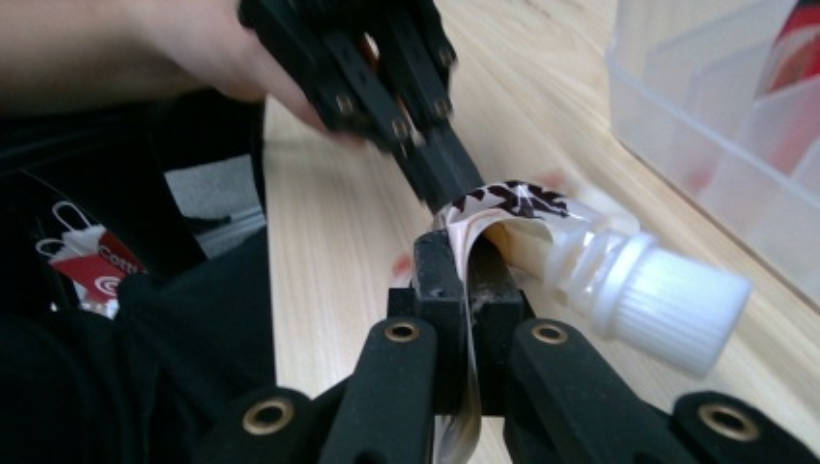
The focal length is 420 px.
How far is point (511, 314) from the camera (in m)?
0.077
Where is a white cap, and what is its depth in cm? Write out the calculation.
Position in the image: (670, 302)
Opposite edges: (647, 350), (688, 259)
Size in the image = sqrt((688 - 647)^2 + (350 - 259)^2) = 100 px
True size: about 2.1 cm
Distance from the camera = focal length * true size / size in the image = 420 * 2.1 / 100 = 8.8 cm
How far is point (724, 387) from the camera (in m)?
0.153
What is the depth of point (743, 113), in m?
0.159
